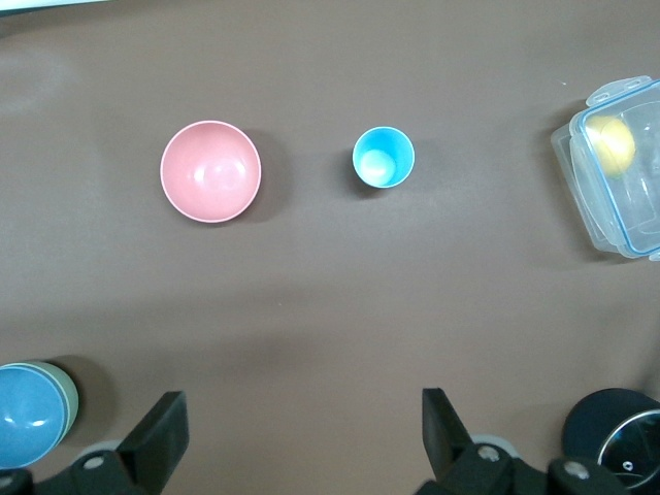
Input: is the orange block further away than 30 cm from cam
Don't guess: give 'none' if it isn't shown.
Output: none
Input: Locate a green bowl and estimate the distance from the camera (cm). Don't guess: give 'none' if it isn't shown.
Output: (68, 394), 55.2 cm
Input: I want the one farther from the camera, the surface at (474, 460) or the surface at (592, 315). Answer in a sentence.
Output: Between the surface at (474, 460) and the surface at (592, 315), the one lying at greater depth is the surface at (592, 315).
